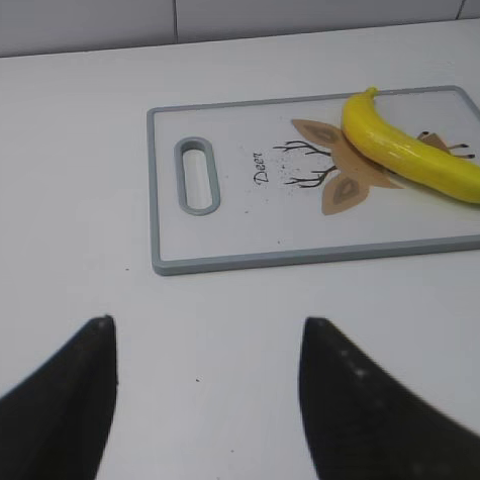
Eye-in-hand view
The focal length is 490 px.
Question: Is the board located at [166, 265] to your left, gripper-wise?
(A) No (B) Yes
Answer: (B) Yes

Question: Estimate how much forward motion is left before the fingertips draw even with the board located at [166, 265].
(A) 17 centimeters (B) 28 centimeters (C) 48 centimeters
Answer: (B) 28 centimeters

